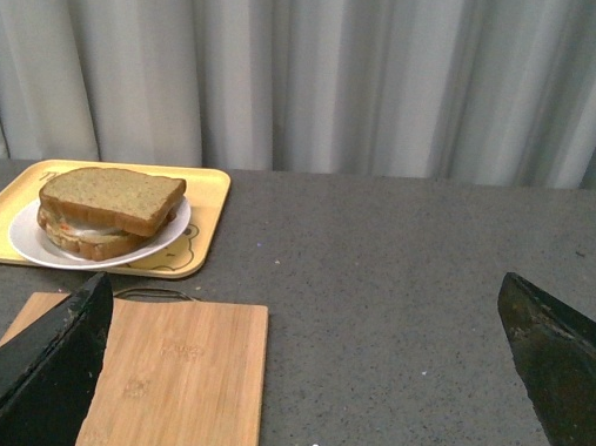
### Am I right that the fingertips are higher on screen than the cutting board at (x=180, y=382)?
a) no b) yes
b

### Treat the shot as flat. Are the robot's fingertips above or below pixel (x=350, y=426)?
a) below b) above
b

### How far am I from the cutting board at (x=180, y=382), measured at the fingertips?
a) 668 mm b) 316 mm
b

